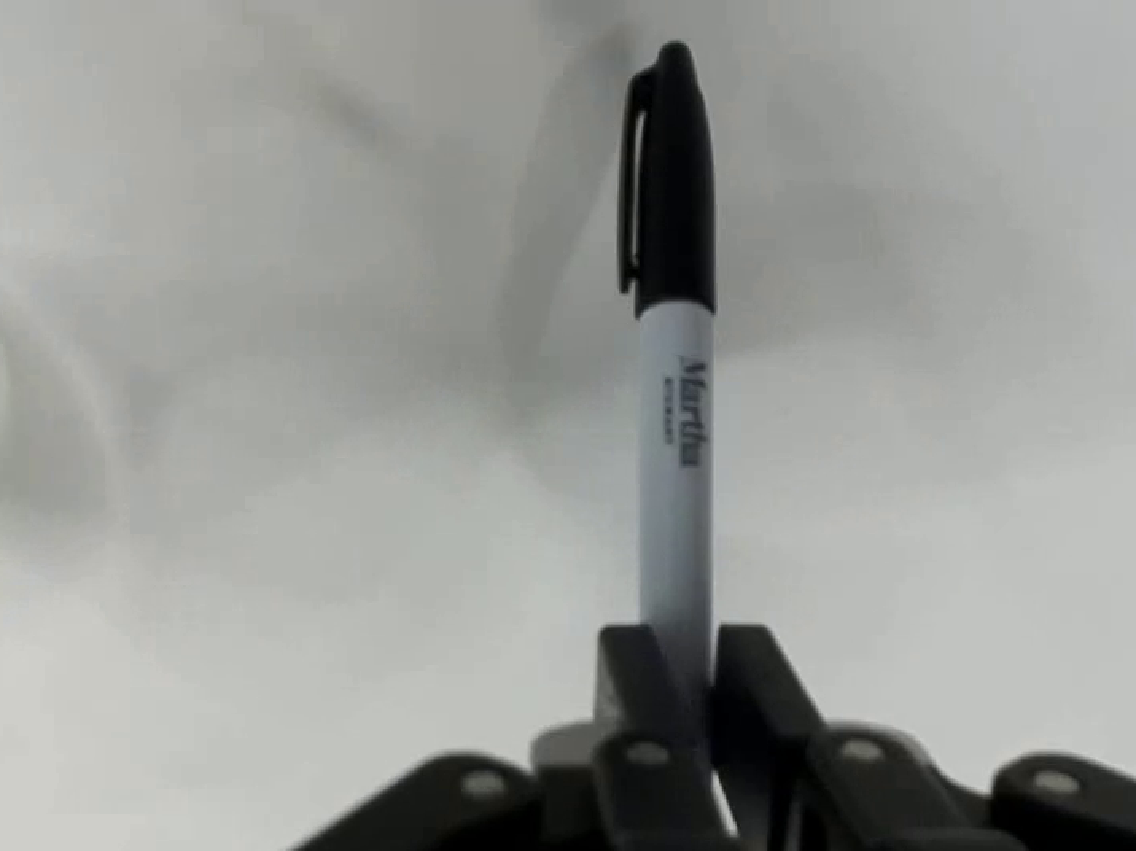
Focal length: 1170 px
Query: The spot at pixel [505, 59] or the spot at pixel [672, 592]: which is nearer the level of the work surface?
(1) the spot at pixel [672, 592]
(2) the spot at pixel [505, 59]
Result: (2)
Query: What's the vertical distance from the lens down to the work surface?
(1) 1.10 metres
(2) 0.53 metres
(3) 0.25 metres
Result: (3)
